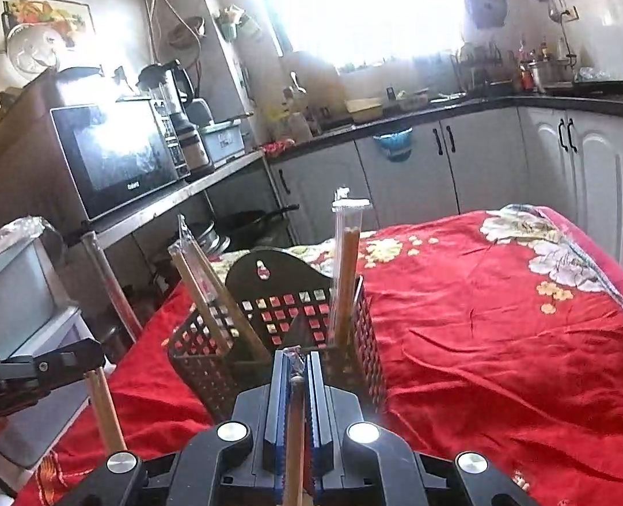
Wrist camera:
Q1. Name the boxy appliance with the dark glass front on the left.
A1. A microwave or countertop oven

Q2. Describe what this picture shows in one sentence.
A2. A gripper holds a thin brownish stick-like item in a kitchen, in front of a dark perforated basket with similar items on a red floral cloth.

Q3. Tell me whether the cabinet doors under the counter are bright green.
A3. No, they're whitish grey.

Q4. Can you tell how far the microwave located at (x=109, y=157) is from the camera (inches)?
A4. The camera is 26.7 inches from the microwave located at (x=109, y=157).

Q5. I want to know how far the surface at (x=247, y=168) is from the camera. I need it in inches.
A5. Depth: 64.7 inches.

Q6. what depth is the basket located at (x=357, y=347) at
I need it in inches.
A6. The basket located at (x=357, y=347) sits about 9.4 inches away.

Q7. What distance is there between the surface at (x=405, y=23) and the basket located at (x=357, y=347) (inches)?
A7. Roughly 86.5 inches.

